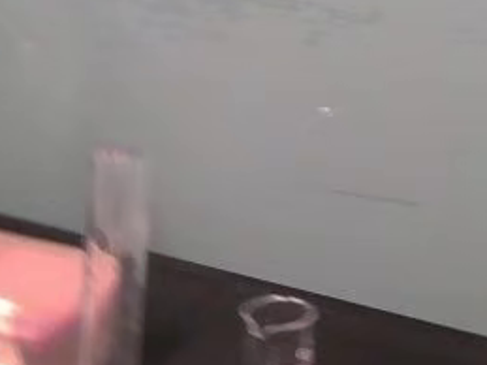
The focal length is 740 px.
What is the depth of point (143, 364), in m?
0.444
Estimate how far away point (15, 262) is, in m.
0.435
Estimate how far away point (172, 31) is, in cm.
82.2
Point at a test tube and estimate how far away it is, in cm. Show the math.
Pixel: (119, 224)
Opposite edges: (81, 329), (141, 334)
Apparent size = √((141 − 81)² + (334 − 329)²) = 60 px
True size ≈ 1.7 cm
Depth = focal length × true size / apparent size = 740 × 1.7 / 60 = 21.0 cm
